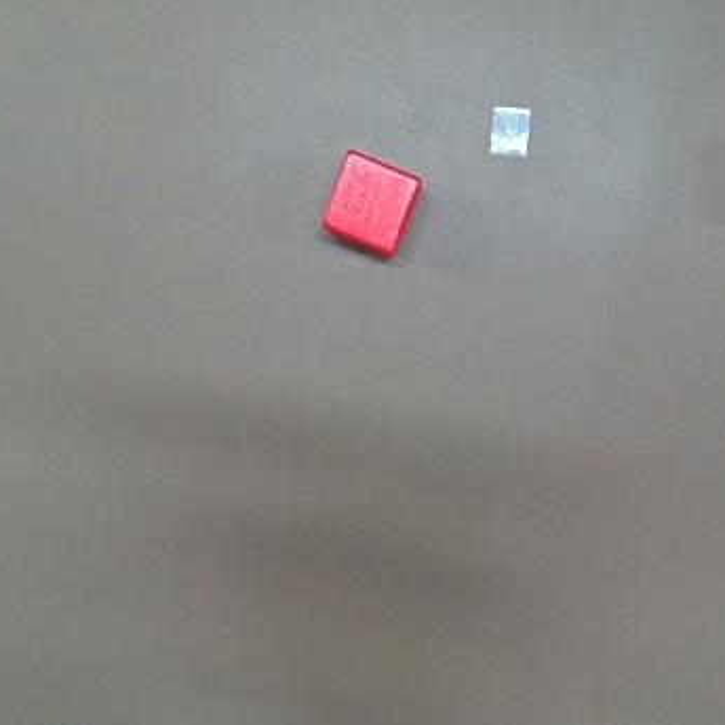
Input: Please compute the straight-line distance between the red block at (374,194) and the small pale scrap at (511,131). [mm]
Output: 106 mm
Input: how wide the red block at (374,194) is, in mm?
Output: 50 mm
